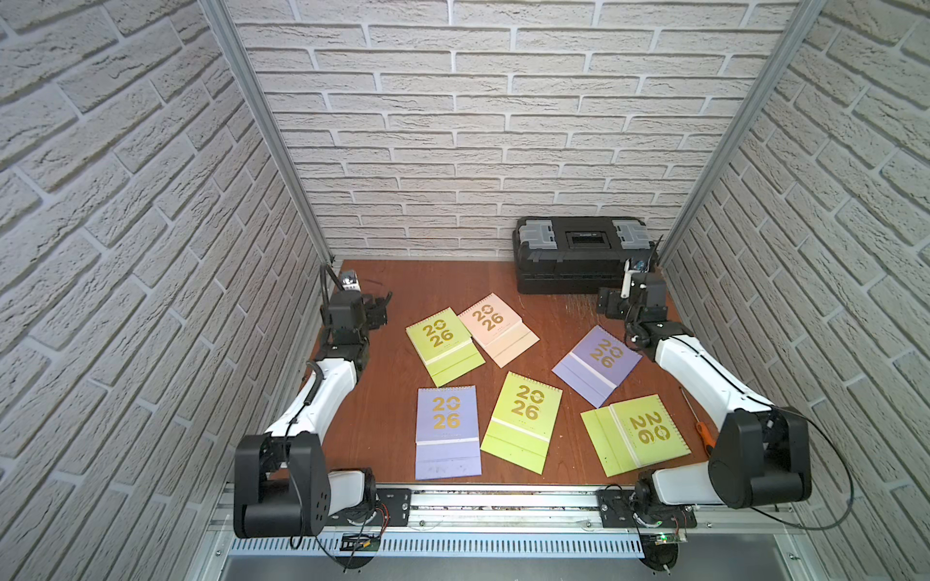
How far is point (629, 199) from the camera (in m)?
1.102
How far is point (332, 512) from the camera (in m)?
0.538
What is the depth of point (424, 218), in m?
1.150
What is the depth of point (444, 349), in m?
0.994
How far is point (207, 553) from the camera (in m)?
0.716
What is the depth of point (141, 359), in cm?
57.3
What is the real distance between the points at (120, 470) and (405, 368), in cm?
56.0
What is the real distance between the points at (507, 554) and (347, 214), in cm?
101.6
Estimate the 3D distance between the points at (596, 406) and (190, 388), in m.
0.894
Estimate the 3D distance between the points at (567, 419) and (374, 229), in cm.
83.6
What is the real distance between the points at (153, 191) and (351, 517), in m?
0.687
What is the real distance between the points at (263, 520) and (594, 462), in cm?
68.1
